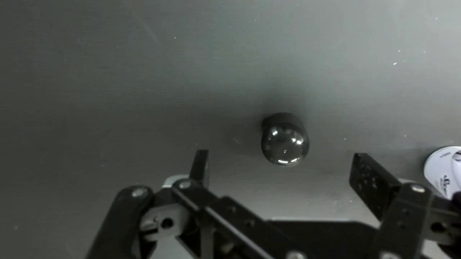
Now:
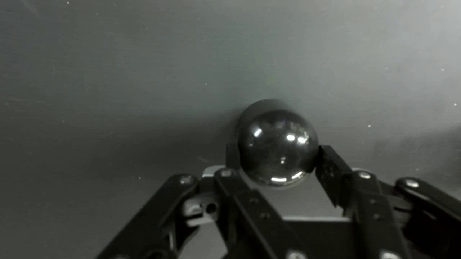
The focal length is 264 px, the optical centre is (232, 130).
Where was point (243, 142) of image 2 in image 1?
[265, 137]
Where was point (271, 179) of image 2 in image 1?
[278, 160]
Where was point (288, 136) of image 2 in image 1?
[291, 139]
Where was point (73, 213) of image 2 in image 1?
[156, 157]
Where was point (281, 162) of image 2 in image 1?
[284, 152]
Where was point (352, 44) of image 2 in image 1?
[347, 86]
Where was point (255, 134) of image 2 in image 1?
[273, 133]
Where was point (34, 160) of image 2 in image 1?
[140, 122]
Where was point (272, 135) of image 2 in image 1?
[282, 136]
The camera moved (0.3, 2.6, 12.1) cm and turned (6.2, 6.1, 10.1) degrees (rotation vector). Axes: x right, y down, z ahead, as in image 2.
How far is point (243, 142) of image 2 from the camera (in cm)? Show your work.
Same point in image 1: (265, 137)
Lens distortion: small
Without the rotation = (265, 137) rotated by (-6.2, -6.1, -10.1) degrees = (240, 162)
Disparity in y = 162 - 142 = 20 px
Pixels from centre = 162 - 130 = 32 px
Depth = (focal length * move down - pixels from centre * move ahead) / disparity = (264 * 2.6 - 32 * 12.1) / 20 = (686.4 - 387.2) / 20 = 299.2 / 20 = 15.0 cm
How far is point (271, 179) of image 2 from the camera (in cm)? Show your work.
Same point in image 1: (278, 160)
Lens distortion: small
Without the rotation = (278, 160) rotated by (-6.2, -6.1, -10.1) degrees = (257, 183)
Disparity in x = 257 - 271 = -14 px
Pixels from centre = 257 - 232 = 25 px
Depth = (focal length * move right - pixels from centre * move ahead) / disparity = (264 * 0.3 - 25 * 12.1) / (-14) = (79.2 - 302.5) / (-14) = -223.3 / (-14) = 16.0 cm
